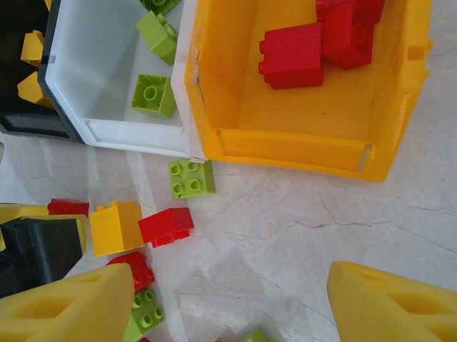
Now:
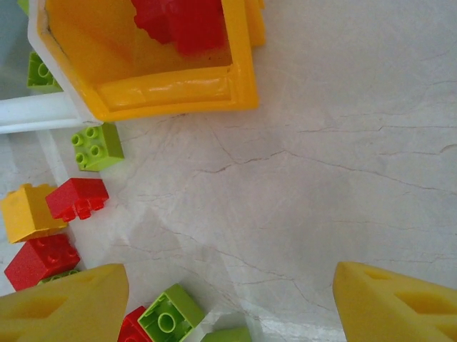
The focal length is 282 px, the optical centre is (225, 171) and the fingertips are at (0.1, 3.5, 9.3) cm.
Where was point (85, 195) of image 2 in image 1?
[179, 226]
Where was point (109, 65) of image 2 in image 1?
[226, 108]
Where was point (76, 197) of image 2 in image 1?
[172, 228]
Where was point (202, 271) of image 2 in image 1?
[284, 321]
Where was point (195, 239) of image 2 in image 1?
[281, 288]
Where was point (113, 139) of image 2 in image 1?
[209, 173]
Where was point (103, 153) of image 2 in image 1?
[201, 188]
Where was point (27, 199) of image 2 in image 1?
[119, 217]
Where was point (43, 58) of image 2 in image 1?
[177, 99]
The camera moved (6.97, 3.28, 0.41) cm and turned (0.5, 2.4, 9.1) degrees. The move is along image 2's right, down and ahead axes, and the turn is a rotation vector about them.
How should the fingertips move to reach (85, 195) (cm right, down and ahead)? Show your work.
In image 1: (179, 226)
Lens distortion: small
With the camera's turn undone = (179, 226) rotated by (-0.5, -2.4, -9.1) degrees = (176, 237)
Parallax in x = 176 - 85 = 91 px
Pixels from centre = 176 - 225 = -49 px
Depth = (focal length × move right - pixels from centre × move ahead) / parallax = (282 × 6.97 - (-49) × 0.41) / 91 = (1965.54 - (-20.09)) / 91 = 1985.63 / 91 = 21.8 cm
Right of the camera = (x - centre x) × depth / focal length = (85 - 225) × 21.8 / 282 = -10.8 cm
Down from the camera = (y - centre y) × depth / focal length = (195 - 171) × 21.8 / 282 = 1.9 cm
From the fingertips = (right, down, depth) - fingertips = (-10.8, 1.9, 21.8) - (0.1, 3.5, 9.3) = (-10.9, -1.6, 12.5) cm
Between the fingers? no
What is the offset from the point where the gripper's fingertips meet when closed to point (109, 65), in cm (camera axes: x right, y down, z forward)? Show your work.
In image 1: (226, 108)
Lens distortion: small
With the camera's turn undone = (226, 108) rotated by (-0.5, -2.4, -9.1) degrees = (204, 112)
Parallax in x = 204 - 109 = 95 px
Pixels from centre = 204 - 225 = -21 px
Depth = (focal length × move right - pixels from centre × move ahead) / parallax = (282 × 6.97 - (-21) × 0.41) / 95 = (1965.54 - (-8.61)) / 95 = 1974.15 / 95 = 20.8 cm
Right of the camera = (x - centre x) × depth / focal length = (109 - 225) × 20.8 / 282 = -8.6 cm
Down from the camera = (y - centre y) × depth / focal length = (65 - 171) × 20.8 / 282 = -7.8 cm
From the fingertips = (right, down, depth) - fingertips = (-8.6, -7.8, 20.8) - (0.1, 3.5, 9.3) = (-8.7, -11.3, 11.5) cm
Between the fingers? no
